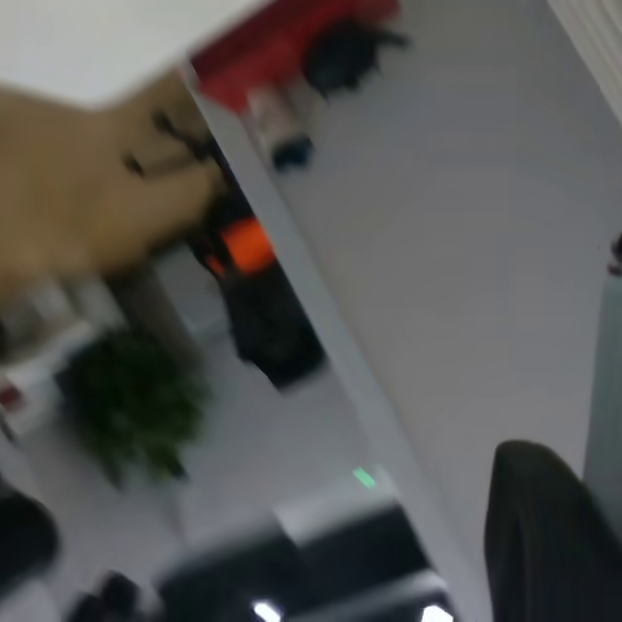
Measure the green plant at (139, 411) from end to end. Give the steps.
Real size ≈ 89.8 cm
Opposite edges: (90, 346), (183, 470)
Size in the image = √((183 − 90)² + (470 − 346)²) = 155 px
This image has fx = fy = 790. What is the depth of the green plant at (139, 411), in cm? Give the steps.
Depth = focal length × real size ÷ size in the image = 790 × 89.8 ÷ 155 = 457.7 cm
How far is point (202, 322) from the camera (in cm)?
446.4
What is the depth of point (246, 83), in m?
1.45
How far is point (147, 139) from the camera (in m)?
3.37
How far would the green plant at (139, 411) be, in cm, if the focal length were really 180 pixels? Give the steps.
Depth = focal length × real size ÷ size in the image = 180 × 89.8 ÷ 155 = 104.3 cm
